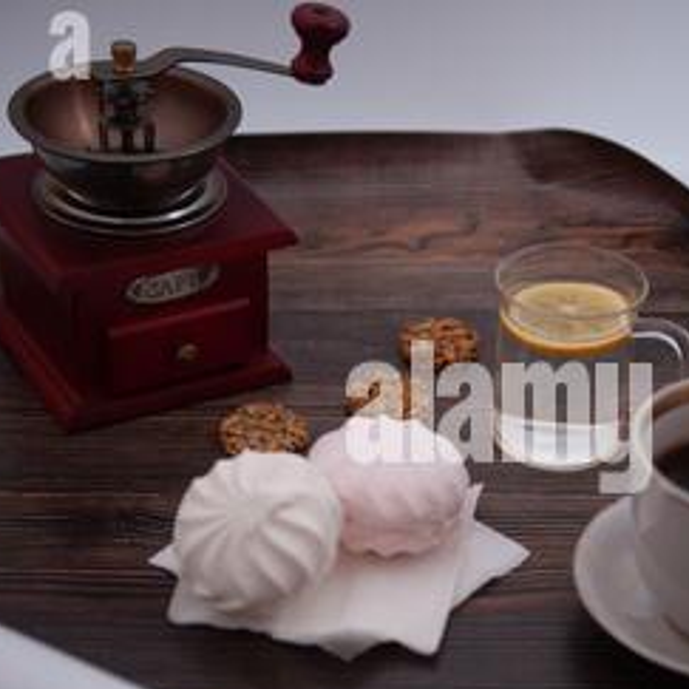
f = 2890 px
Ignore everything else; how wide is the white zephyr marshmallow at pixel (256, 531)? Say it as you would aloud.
six centimetres
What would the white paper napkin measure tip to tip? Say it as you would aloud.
fifteen centimetres
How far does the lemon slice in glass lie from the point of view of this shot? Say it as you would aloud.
one hundred thirty-one centimetres
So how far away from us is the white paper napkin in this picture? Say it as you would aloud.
one hundred twenty-two centimetres
